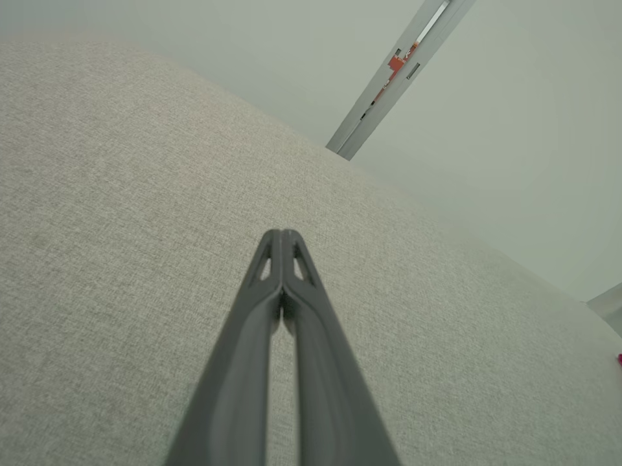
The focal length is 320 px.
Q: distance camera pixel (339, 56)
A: 65.0 centimeters
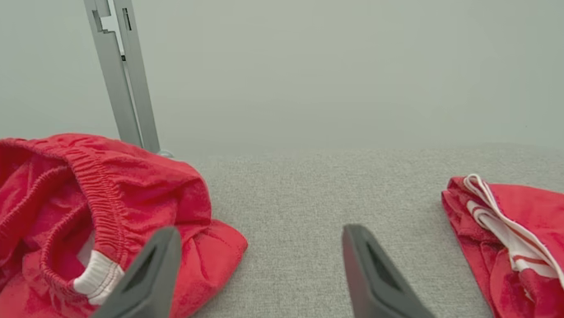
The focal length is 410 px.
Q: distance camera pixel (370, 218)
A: 32.7 centimeters
